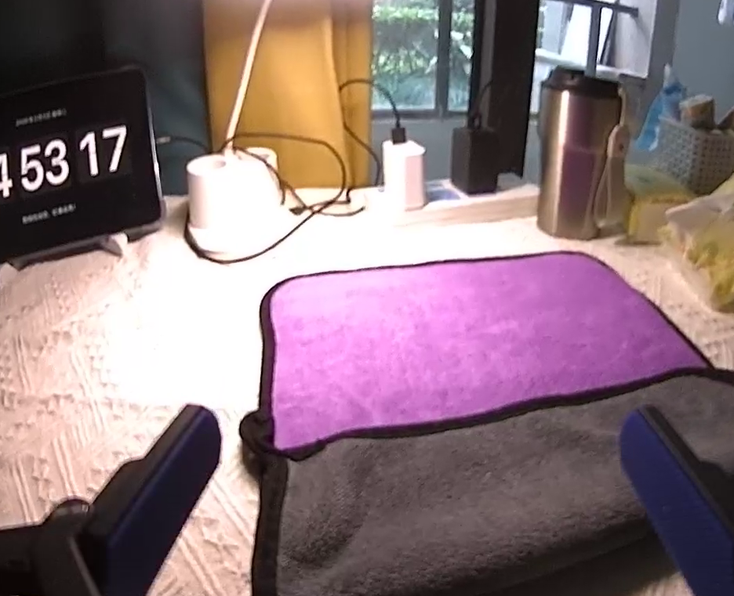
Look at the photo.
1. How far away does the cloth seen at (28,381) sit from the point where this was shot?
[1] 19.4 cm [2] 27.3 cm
2
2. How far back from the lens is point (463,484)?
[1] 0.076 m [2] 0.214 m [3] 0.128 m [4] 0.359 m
2
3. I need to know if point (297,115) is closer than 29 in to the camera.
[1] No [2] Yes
2
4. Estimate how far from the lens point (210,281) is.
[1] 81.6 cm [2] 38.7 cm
2
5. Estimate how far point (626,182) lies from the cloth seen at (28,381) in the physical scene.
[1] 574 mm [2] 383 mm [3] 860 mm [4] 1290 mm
1
